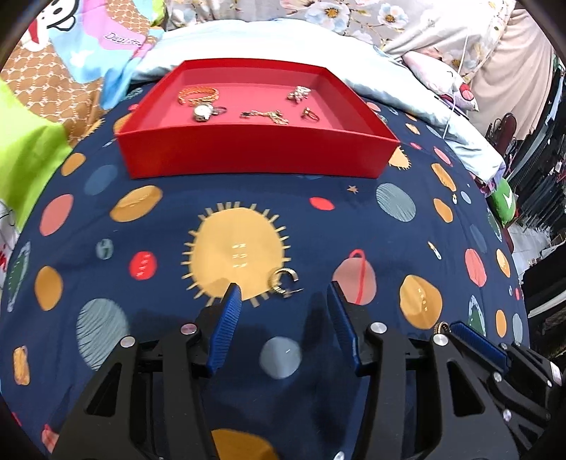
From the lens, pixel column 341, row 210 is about 0.173m away.
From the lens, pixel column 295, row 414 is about 0.090m away.
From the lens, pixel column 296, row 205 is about 0.164m away.
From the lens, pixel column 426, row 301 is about 0.143m away.
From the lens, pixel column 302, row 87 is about 0.301m away.
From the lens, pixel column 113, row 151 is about 0.174m away.
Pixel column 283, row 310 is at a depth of 0.126m.
